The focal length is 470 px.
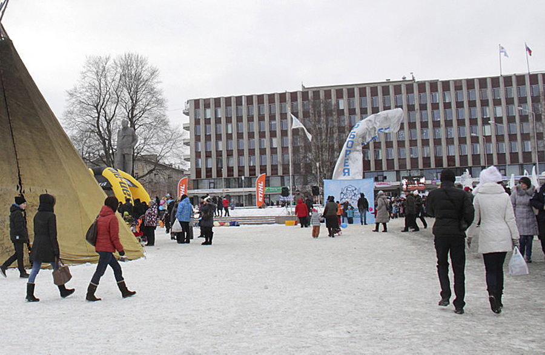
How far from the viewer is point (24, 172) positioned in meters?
11.2

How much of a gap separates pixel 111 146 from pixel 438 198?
33.7 meters

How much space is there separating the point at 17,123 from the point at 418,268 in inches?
380

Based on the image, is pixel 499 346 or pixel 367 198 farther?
pixel 367 198

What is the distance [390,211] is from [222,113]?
1813 inches

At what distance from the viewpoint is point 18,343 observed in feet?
16.0

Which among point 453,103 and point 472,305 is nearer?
point 472,305

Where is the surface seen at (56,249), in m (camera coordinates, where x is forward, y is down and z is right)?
(7.28, 1.11, -3.32)

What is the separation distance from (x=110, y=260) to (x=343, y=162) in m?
19.9

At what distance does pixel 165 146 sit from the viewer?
38.6m

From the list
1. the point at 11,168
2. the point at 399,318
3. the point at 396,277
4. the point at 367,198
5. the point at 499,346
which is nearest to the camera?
the point at 499,346

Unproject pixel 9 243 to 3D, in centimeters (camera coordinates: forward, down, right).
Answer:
(1074, 149, -596)

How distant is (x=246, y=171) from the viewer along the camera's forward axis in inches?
2948

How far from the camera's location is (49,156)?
1141cm

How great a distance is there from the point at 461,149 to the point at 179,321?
7072 cm

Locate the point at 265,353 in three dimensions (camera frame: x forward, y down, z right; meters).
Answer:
(4.38, 1.62, -0.06)

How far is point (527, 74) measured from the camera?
223 feet

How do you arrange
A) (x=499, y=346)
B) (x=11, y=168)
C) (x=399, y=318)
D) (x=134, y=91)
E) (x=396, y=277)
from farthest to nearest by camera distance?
1. (x=134, y=91)
2. (x=11, y=168)
3. (x=396, y=277)
4. (x=399, y=318)
5. (x=499, y=346)

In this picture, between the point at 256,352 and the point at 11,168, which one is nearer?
the point at 256,352

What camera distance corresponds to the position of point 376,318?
564 centimetres

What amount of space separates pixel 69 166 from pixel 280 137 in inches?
2470

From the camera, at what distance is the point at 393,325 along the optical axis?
209 inches

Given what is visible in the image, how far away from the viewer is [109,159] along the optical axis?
117 feet
